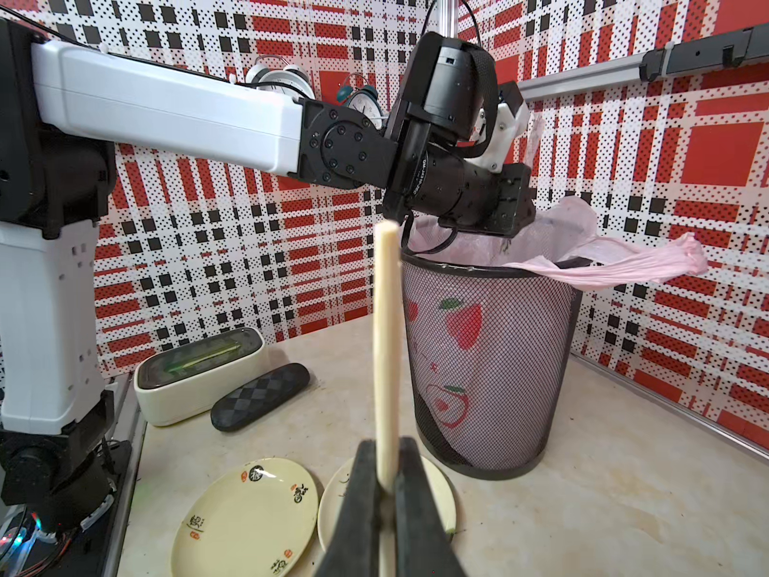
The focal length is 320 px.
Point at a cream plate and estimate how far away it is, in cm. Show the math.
Pixel: (244, 533)
Edge pixels: (185, 517), (316, 517)
Size in the image = 316 - 185 = 131 px
Real size ~ 15.1 cm
Depth = focal length * real size / size in the image = 320 * 15.1 / 131 = 36.9 cm
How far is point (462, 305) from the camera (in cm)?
32.3
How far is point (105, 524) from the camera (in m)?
0.372
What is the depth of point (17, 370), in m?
0.292
